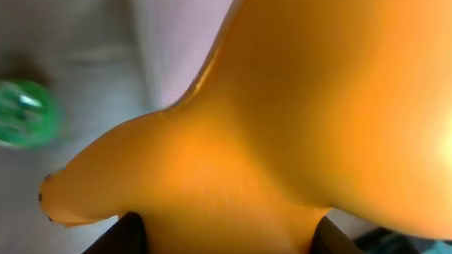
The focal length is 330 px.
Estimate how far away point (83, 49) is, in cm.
27.1
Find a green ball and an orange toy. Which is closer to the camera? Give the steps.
Green ball: at (16, 111), depth ≈ 23.9 cm
Orange toy: at (325, 94), depth ≈ 6.5 cm
Compare the depths: 6.5 < 23.9
Answer: orange toy
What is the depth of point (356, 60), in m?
0.063
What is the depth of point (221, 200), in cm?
7.4
